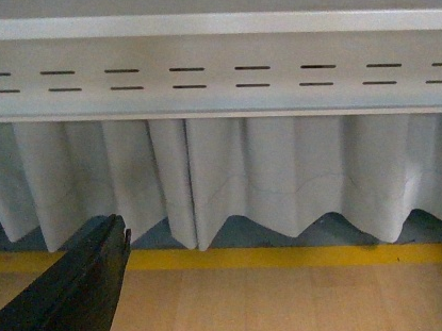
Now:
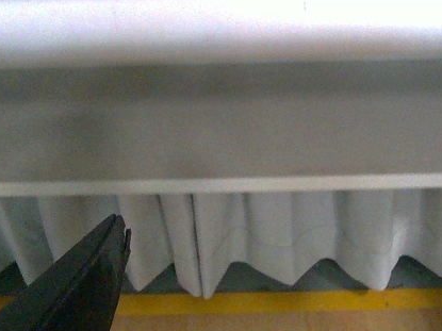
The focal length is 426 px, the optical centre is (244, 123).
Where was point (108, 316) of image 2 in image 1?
on the gripper
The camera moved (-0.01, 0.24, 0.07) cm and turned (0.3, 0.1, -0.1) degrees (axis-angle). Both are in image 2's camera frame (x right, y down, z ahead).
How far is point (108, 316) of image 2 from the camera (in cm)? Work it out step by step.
Same point in image 1: it moves with the camera, so can't triangulate
Estimated depth ≈ 9.0 cm
